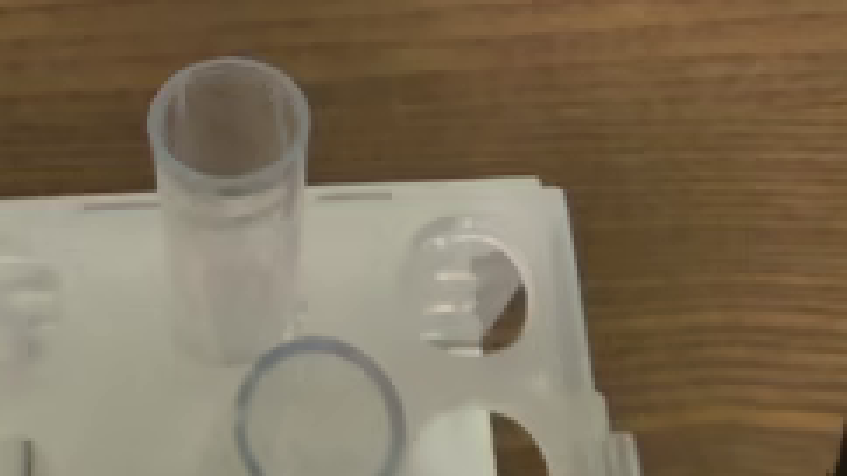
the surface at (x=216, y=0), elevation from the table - 0 mm.
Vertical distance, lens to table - 238 mm.
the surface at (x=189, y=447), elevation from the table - 87 mm.
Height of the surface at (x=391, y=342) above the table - 87 mm.
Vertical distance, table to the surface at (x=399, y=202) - 88 mm.
